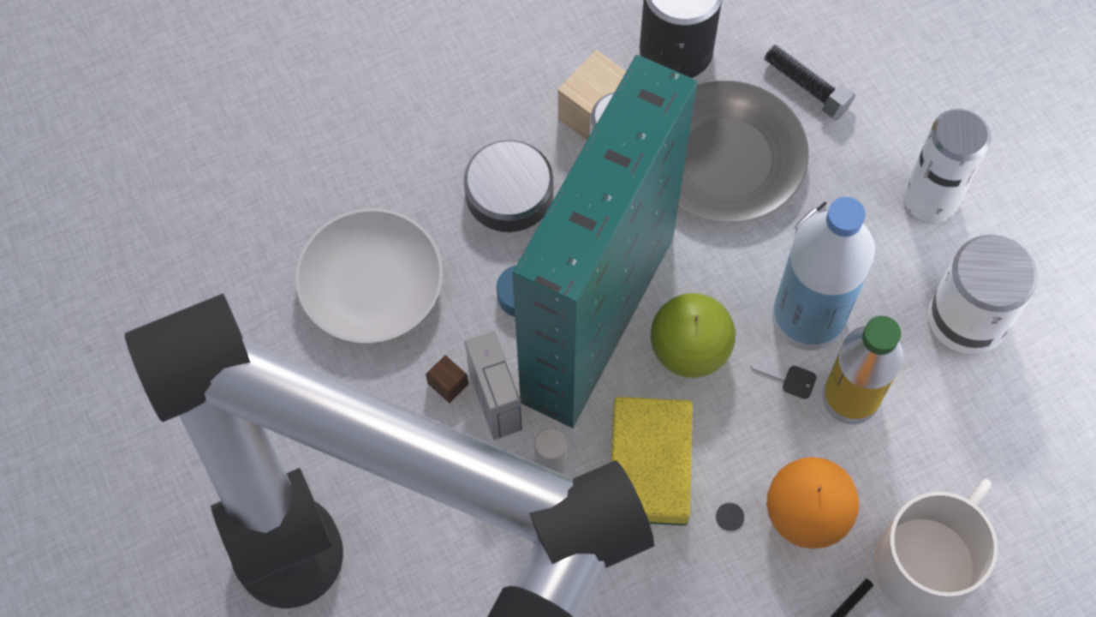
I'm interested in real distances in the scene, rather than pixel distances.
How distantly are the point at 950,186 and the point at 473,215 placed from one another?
442 millimetres

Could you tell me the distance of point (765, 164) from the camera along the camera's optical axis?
5.203ft

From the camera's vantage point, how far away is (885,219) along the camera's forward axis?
1.567 m

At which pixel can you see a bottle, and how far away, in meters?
(824,276), 1.372 meters

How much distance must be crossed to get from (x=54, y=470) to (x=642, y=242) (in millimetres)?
567

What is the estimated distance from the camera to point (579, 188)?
4.110 ft

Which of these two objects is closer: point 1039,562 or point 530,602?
point 530,602

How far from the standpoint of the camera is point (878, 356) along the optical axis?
4.472 feet

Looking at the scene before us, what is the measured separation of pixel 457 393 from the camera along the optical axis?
4.903 ft

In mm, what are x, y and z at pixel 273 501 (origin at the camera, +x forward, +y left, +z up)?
(1305, 218, -154)

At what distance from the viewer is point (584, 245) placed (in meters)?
1.234

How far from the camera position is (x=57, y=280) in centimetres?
154.6

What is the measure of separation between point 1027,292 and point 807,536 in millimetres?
284

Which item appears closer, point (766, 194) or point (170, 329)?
point (170, 329)

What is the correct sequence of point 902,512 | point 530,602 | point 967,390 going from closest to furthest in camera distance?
point 530,602, point 902,512, point 967,390

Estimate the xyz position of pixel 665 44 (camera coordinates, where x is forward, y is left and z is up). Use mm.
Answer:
(1567, -112, 251)

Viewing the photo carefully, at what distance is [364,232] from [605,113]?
360 mm

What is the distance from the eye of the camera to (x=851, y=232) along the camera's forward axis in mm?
1328
